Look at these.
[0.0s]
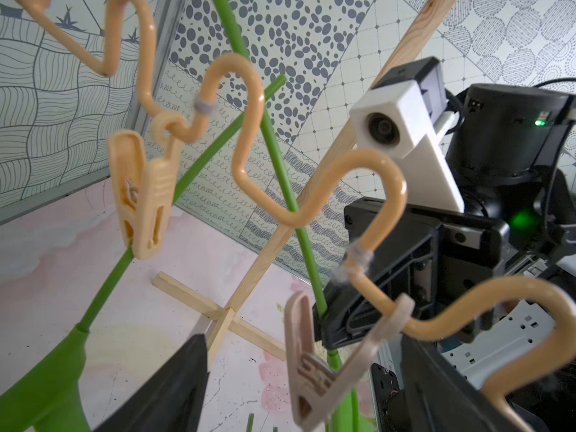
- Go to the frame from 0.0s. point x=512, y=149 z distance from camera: 159 millimeters.
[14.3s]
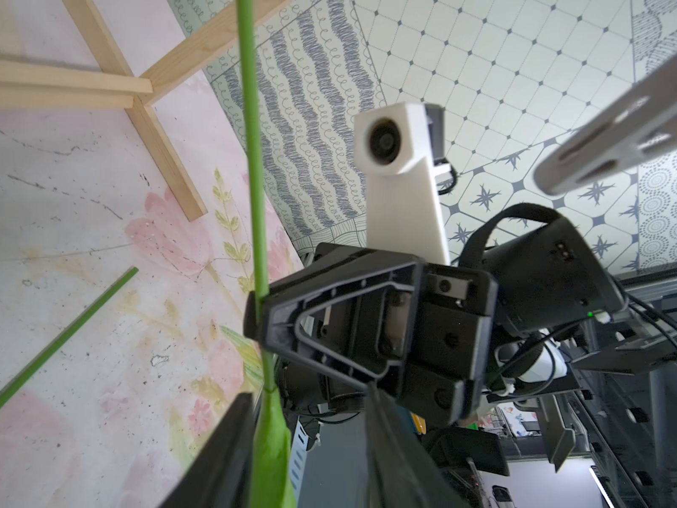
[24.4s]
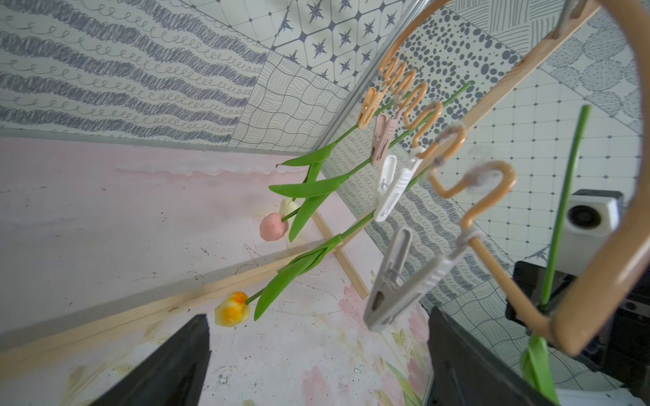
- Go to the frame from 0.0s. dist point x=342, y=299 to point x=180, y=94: 614 millimeters.
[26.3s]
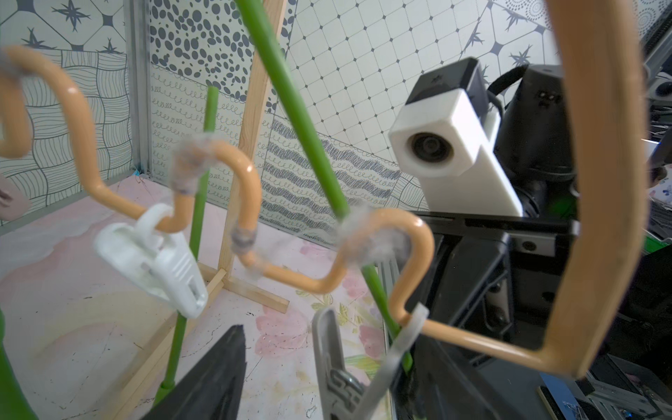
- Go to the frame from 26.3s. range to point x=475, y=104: 110 millimeters.
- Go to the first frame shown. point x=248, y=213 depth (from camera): 689 millimeters.
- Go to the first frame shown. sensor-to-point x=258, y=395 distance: 397 millimeters.
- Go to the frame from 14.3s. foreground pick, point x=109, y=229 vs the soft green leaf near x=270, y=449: The soft green leaf near x=270, y=449.
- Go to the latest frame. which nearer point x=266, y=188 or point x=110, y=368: Point x=110, y=368.
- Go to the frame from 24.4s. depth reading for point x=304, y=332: 419 millimeters.
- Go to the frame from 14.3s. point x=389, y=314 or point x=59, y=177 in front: Point x=389, y=314.
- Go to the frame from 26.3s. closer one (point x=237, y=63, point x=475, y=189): Point x=475, y=189.
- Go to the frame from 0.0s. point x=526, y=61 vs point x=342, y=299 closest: Point x=342, y=299.
